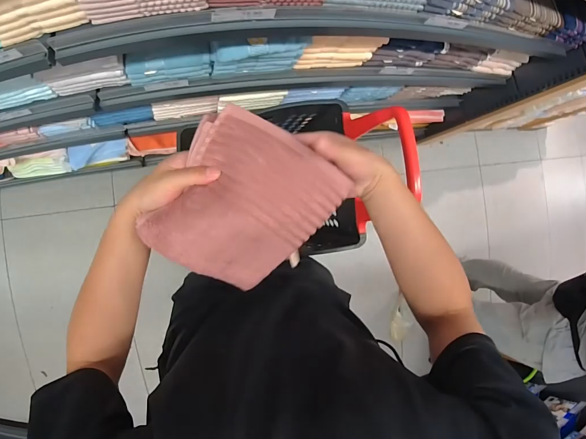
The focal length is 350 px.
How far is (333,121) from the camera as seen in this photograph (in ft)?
3.227

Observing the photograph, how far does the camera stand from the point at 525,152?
2.117 m

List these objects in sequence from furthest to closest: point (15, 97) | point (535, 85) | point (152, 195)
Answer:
1. point (535, 85)
2. point (15, 97)
3. point (152, 195)

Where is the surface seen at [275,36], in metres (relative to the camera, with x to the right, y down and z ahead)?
(-0.031, -0.352, 0.612)

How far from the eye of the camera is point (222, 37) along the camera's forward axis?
0.629 m

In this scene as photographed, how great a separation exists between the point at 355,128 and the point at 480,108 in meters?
0.717

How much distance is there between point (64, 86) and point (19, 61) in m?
0.221

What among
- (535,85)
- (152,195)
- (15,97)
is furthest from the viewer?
(535,85)

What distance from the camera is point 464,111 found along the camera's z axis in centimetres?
130.4

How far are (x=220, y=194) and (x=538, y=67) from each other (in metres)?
1.117

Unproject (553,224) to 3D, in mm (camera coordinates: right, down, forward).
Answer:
(1975, 70, 2134)

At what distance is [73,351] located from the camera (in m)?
0.340

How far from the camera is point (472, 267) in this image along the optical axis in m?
1.518

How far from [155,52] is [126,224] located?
456 mm

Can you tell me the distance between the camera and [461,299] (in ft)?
1.352

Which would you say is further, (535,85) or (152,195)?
(535,85)

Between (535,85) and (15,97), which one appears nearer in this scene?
(15,97)

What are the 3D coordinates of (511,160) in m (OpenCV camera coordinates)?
(1.474, -0.370, 2.017)

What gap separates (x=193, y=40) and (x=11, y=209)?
142.9cm

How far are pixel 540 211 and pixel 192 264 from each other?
2598mm

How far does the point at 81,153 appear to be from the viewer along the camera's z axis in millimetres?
1135

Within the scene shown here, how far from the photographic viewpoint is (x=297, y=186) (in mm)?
389
